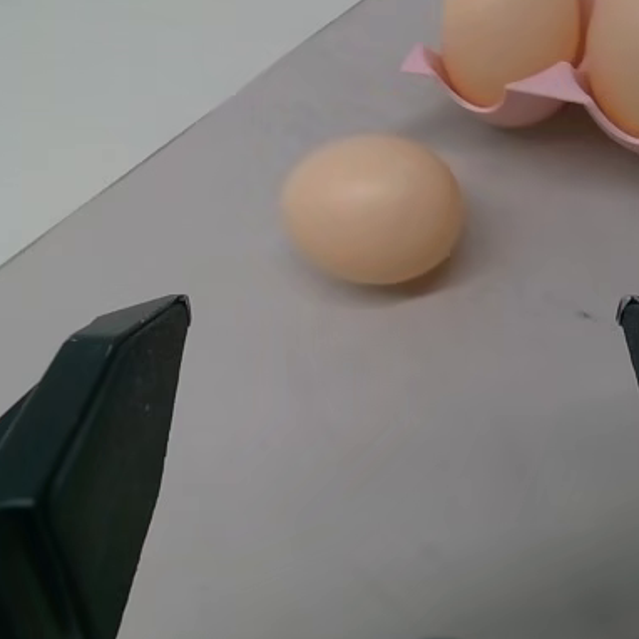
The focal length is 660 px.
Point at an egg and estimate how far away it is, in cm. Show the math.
Position in the image: (372, 208)
Opposite edges: (283, 209), (465, 209)
Span in pixels = 465 − 283 = 182 px
True span ≈ 4.7 cm
Depth = focal length × true span / span in pixels = 660 × 4.7 / 182 = 17.0 cm
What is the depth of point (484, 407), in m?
0.152
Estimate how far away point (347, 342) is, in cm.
17.5
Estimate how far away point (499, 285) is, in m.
0.171
